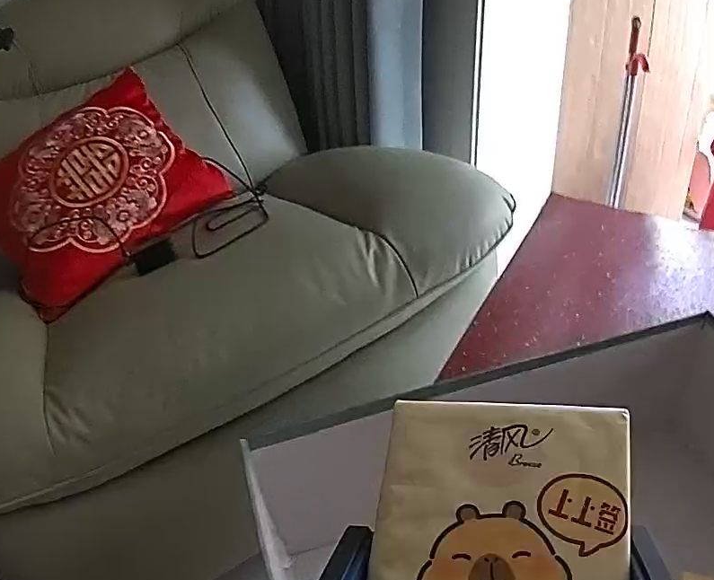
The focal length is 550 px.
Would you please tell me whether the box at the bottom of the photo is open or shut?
The box is open at the top.
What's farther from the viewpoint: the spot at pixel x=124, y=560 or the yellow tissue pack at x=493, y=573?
spot at pixel x=124, y=560
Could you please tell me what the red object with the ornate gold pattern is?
It is a decorative cushion.
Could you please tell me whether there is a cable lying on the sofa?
Yes, there is.
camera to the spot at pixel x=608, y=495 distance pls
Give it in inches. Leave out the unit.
3.7
